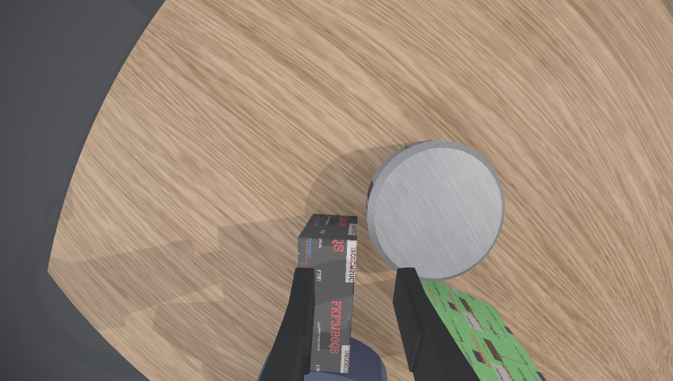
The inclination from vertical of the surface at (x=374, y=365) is 0 degrees.
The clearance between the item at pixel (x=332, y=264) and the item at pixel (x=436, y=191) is 0.6 cm.
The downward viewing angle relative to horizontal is 80 degrees.
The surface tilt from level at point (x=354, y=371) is 90 degrees.
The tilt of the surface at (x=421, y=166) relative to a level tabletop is 0 degrees.
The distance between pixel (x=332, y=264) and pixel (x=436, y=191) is 6.9 cm.
